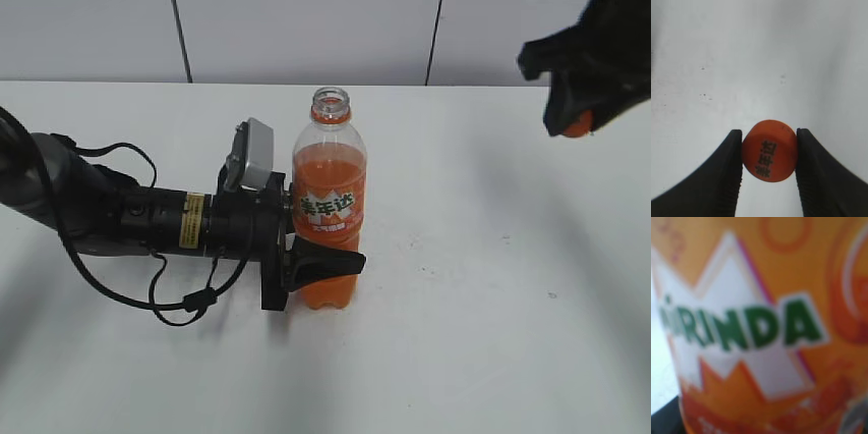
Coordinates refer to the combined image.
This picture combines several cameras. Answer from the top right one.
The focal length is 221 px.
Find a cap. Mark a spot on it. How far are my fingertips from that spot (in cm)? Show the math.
Where the fingertips would meet: at (770, 146), depth: about 12.1 cm
Cap: at (770, 150), depth: about 11.0 cm
Forward = object depth - fingertip depth = 11.0 - 12.1 = -1.1 cm
Right of the fingertips: about 0.0 cm
Down from the fingertips: about 0.0 cm
Total distance = sqrt(forward^2 + right^2 + down^2) = sqrt((-1.1)^2 + 0.0^2 + 0.0^2) = 1.1 cm
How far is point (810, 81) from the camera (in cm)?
30.3
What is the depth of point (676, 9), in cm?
28.6
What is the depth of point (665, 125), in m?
0.307
